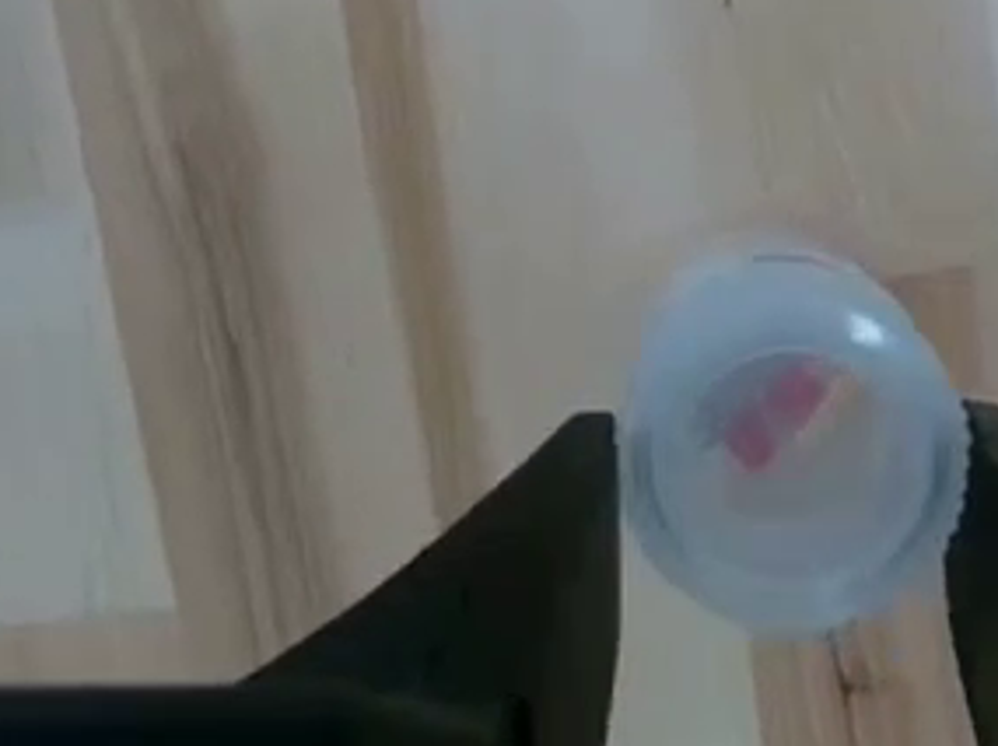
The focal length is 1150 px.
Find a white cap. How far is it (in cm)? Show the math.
Position in the image: (793, 425)
Edge pixels: (621, 439), (964, 439)
Apparent size = 964 - 621 = 343 px
True size ≈ 2.9 cm
Distance from the camera = focal length · true size / apparent size = 1150 · 2.9 / 343 = 9.7 cm
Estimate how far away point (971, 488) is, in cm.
9.1
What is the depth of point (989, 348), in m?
0.153
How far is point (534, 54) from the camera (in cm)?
15.3
